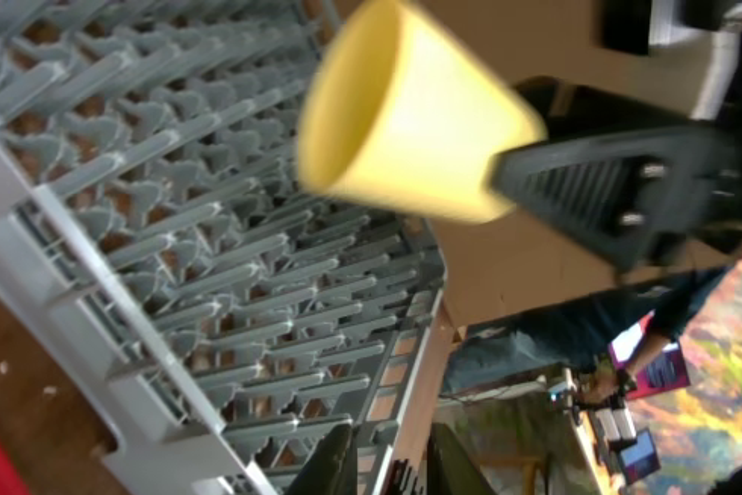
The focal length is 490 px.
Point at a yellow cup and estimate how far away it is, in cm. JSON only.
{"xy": [414, 115], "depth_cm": 16.1}
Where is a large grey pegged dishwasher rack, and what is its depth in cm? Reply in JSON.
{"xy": [147, 174], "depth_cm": 38.7}
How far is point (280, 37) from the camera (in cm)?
57.2
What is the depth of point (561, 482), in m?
2.52
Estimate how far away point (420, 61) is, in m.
0.16
